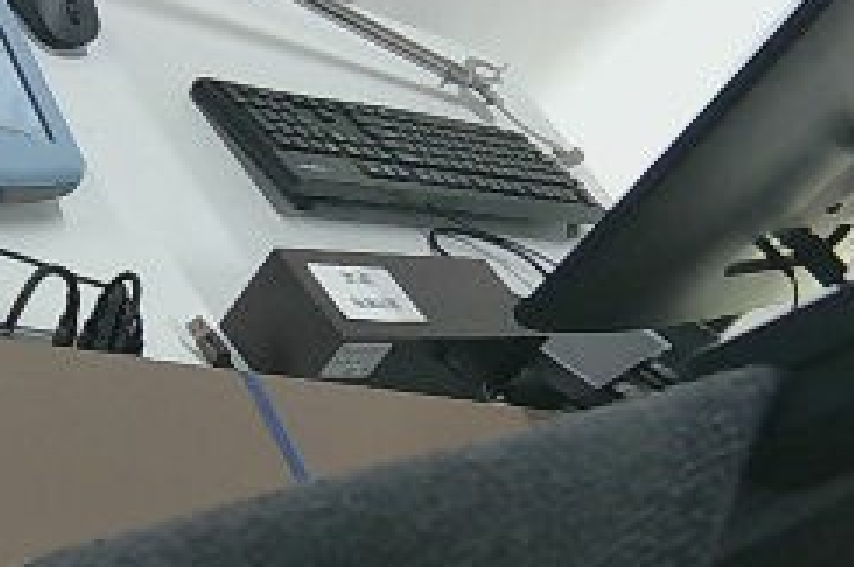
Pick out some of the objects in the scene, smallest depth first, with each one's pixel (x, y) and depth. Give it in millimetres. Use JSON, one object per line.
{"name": "black cardboard box", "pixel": [393, 320], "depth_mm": 1022}
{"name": "black keyboard", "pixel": [313, 152], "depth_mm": 1249}

